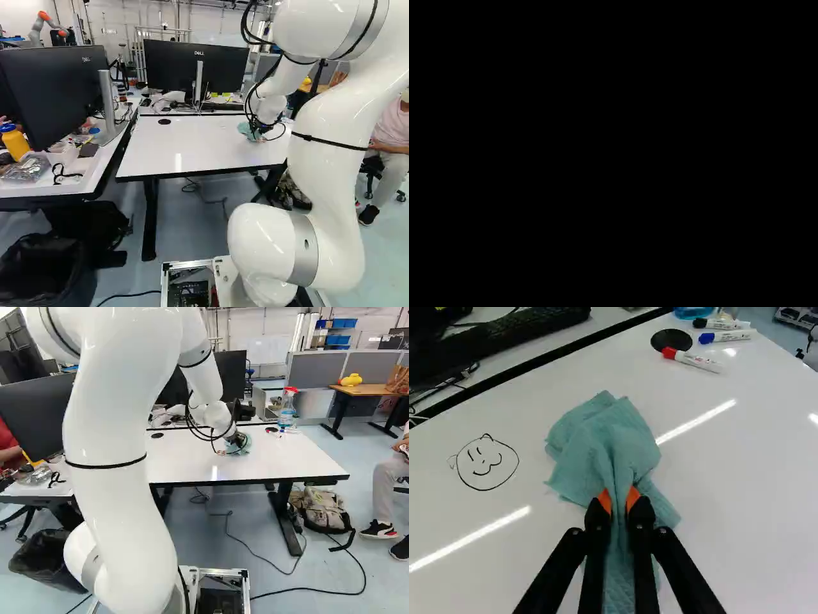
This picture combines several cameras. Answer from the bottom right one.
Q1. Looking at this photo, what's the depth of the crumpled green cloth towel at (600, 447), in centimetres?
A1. 17.5 cm

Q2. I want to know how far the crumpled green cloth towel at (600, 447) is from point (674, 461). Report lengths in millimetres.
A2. 119 mm

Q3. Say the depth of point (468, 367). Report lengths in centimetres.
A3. 32.4 cm

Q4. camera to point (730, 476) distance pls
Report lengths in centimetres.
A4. 21.7 cm

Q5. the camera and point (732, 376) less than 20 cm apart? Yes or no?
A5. No

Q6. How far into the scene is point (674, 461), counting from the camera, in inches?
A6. 9.1 in

